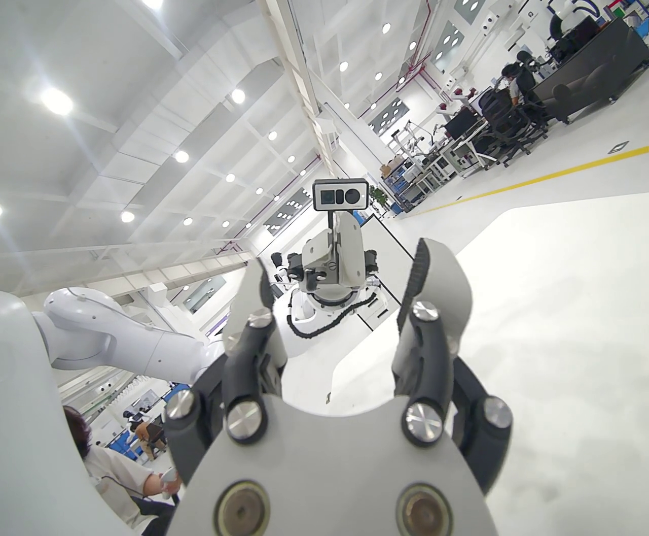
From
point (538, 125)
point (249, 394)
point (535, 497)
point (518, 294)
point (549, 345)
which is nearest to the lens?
point (249, 394)

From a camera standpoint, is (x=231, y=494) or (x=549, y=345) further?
(x=549, y=345)

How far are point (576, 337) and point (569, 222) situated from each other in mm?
231

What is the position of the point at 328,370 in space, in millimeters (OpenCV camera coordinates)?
(27, 1276, 2678)

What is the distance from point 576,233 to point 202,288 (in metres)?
7.518

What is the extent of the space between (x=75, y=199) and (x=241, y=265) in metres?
4.182

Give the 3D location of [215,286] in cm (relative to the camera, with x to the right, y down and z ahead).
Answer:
(-315.6, 87.2, 685.1)

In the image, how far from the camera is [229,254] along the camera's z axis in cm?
720.8

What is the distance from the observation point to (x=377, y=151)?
19.432 ft

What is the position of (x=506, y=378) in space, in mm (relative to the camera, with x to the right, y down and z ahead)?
(198, 134, 256)

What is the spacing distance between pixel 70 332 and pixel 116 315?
0.074 m

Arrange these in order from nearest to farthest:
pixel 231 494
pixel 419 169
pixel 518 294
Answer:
pixel 231 494 < pixel 518 294 < pixel 419 169

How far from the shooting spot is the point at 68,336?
38.4cm

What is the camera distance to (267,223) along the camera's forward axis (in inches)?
281.47

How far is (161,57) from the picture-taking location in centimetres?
292.3

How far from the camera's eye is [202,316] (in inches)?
258.65

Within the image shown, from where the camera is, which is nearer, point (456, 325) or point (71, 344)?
point (456, 325)

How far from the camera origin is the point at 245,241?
24.441 ft

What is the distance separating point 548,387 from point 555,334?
63 millimetres

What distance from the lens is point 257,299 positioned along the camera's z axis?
0.106 meters

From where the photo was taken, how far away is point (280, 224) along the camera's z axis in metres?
7.086

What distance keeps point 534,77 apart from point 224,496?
16.271ft

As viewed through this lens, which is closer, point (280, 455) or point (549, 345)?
point (280, 455)
